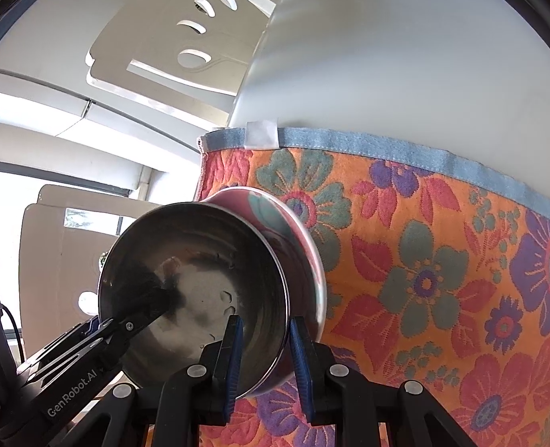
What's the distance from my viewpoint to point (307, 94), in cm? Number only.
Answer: 22.7
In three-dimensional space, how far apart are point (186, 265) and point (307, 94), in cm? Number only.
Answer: 19.9
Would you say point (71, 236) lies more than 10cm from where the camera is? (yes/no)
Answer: Yes.
